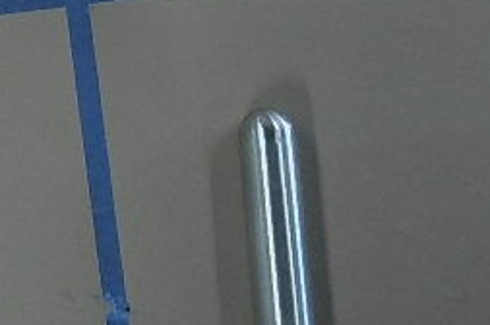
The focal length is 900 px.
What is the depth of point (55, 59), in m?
0.385
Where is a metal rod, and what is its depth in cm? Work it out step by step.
Position in the image: (272, 151)
Edge pixels: (256, 308), (312, 304)
Span in pixels = sqrt((312 - 256)^2 + (308 - 304)^2) = 56 px
Real span ≈ 2.3 cm
Depth = focal length * real span / span in pixels = 900 * 2.3 / 56 = 37.0 cm
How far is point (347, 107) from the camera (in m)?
0.389
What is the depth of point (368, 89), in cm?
39.0
